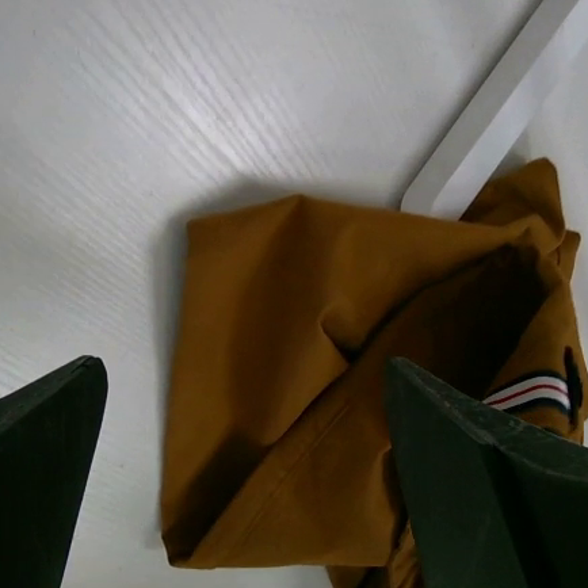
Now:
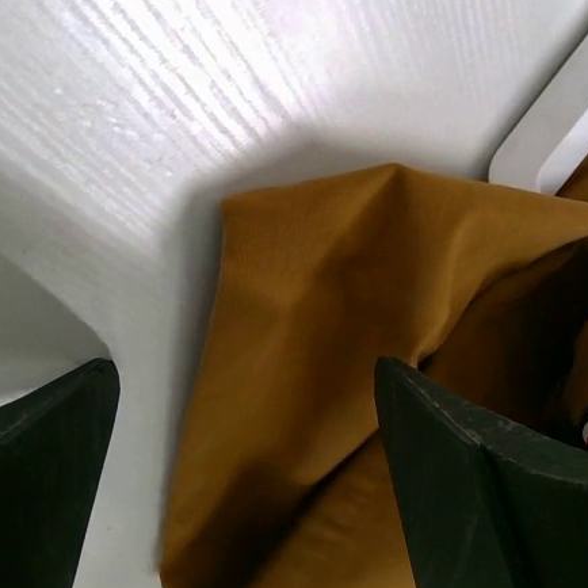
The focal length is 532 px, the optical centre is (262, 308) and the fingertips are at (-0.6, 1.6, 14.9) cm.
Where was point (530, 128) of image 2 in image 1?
[428, 173]
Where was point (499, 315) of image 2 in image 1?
[429, 316]
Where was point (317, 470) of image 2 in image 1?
[275, 434]
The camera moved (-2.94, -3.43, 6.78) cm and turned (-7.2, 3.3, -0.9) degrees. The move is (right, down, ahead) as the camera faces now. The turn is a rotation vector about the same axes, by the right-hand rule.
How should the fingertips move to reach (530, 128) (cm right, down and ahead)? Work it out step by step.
In image 1: (428, 173)
Lens distortion: small
Without the rotation = (428, 173) rotated by (7.2, -3.3, 0.9) degrees = (404, 105)
Disparity in x = 404 − 530 = -126 px
Pixels from centre = 404 − 262 = 142 px
Depth = (focal length × move right − pixels from centre × move ahead) ÷ disparity = (532 × (-2.94) − 142 × 6.78) ÷ (-126) = (-1564.08 − 962.76) ÷ (-126) = -2526.84 ÷ (-126) = 20.1 cm
Right of the camera ≈ 10.3 cm
Down from the camera ≈ -6.9 cm
Offset = (right, down, depth) − fingertips = (10.3, -6.9, 20.1) − (-0.6, 1.6, 14.9) = (10.9, -8.5, 5.2) cm
Between the fingers? no
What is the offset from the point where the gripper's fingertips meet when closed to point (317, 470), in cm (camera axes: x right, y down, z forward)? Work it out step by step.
In image 1: (275, 434)
Lens distortion: small
Without the rotation = (275, 434) rotated by (7.2, -3.3, 0.9) degrees = (243, 365)
Disparity in y = 365 − 470 = -105 px
Pixels from centre = 365 − 308 = 57 px
Depth = (focal length × move down − pixels from centre × move ahead) ÷ disparity = (532 × (-3.43) − 57 × 6.78) ÷ (-105) = (-1824.76 − 386.46) ÷ (-105) = -2211.22 ÷ (-105) = 21.1 cm
Right of the camera = (x − centre x) × depth ÷ focal length = (317 − 262) × 21.1 ÷ 532 = 2.2 cm
Down from the camera = (y − centre y) × depth ÷ focal length = (470 − 308) × 21.1 ÷ 532 = 6.4 cm
Offset = (right, down, depth) − fingertips = (2.2, 6.4, 21.1) − (-0.6, 1.6, 14.9) = (2.8, 4.8, 6.2) cm
Between the fingers? no
